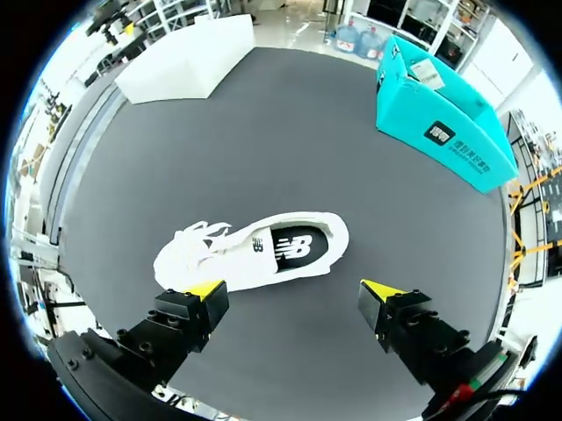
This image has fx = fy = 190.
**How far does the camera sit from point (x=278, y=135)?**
About 32.7 cm.

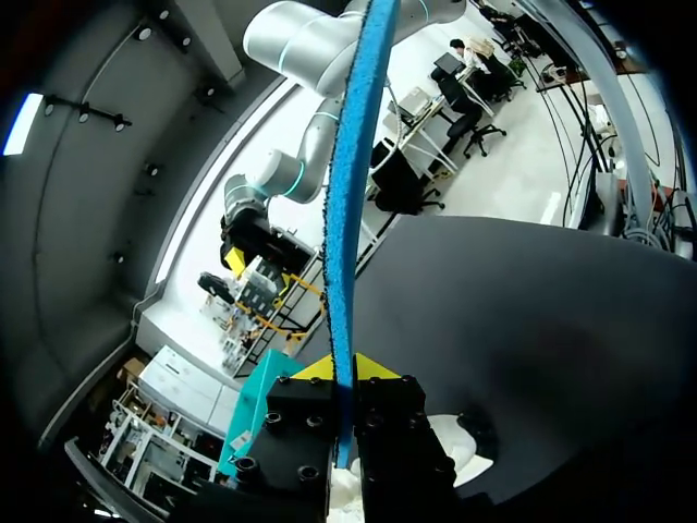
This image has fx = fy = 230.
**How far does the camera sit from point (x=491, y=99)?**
About 257.6 cm.

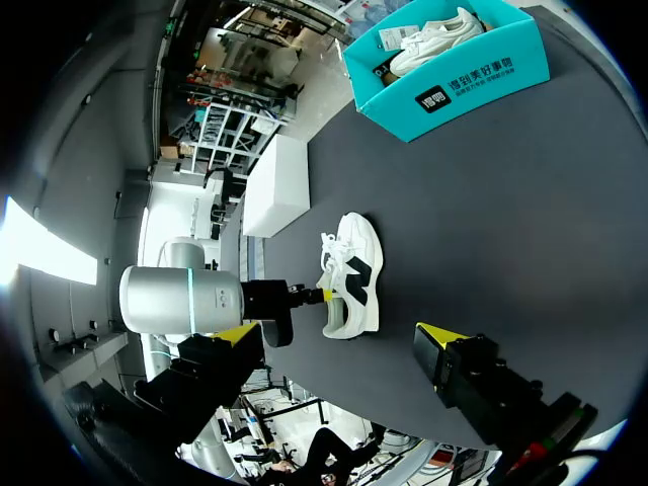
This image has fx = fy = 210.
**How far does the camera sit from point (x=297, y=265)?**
About 77.7 cm.

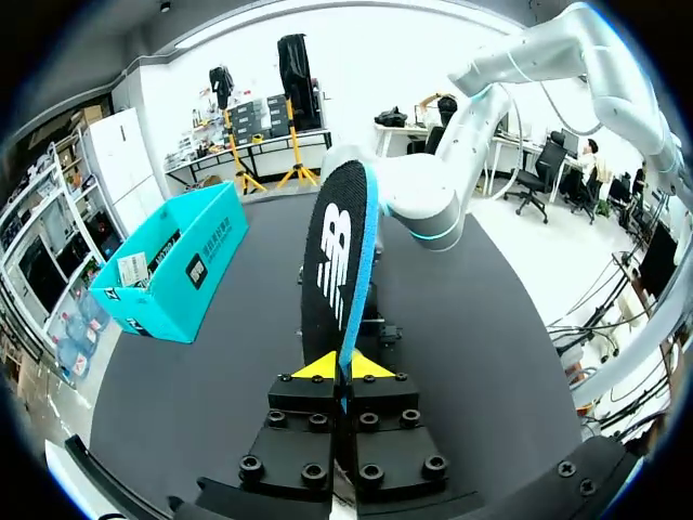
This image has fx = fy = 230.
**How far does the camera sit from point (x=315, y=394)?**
About 7.2 cm.

